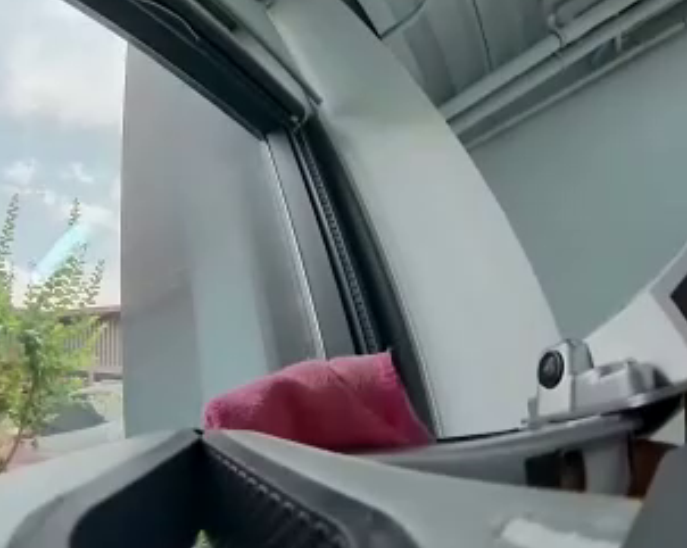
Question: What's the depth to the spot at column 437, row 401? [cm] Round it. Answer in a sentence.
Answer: The spot at column 437, row 401 lies at roughly 58 cm from the camera.

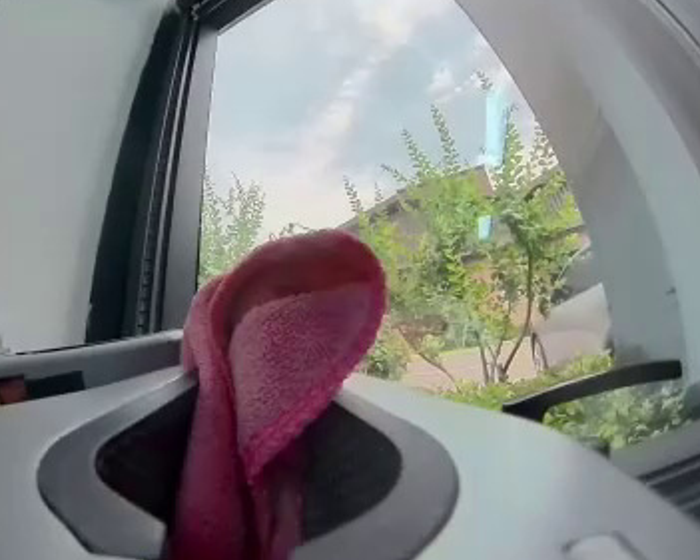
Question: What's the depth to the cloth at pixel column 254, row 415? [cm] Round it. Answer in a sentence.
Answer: The cloth at pixel column 254, row 415 lies at roughly 8 cm from the camera.

